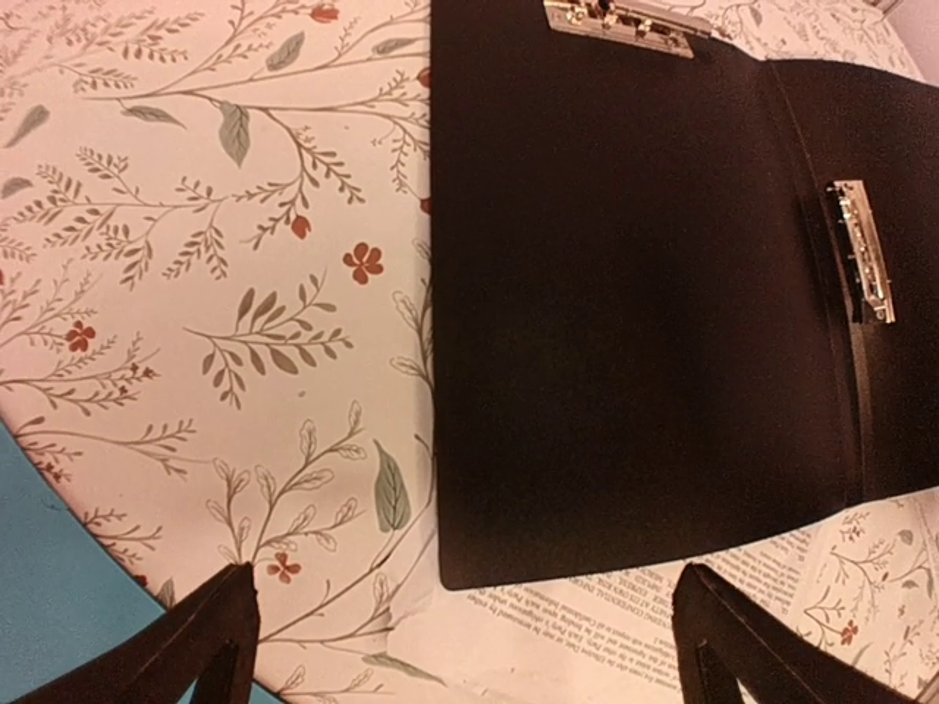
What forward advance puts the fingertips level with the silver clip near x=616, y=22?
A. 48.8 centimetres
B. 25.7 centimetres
B. 25.7 centimetres
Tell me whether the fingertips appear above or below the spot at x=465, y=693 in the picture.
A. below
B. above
B. above
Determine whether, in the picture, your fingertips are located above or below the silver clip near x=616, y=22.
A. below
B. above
A. below
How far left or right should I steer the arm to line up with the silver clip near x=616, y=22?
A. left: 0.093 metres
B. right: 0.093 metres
B. right: 0.093 metres
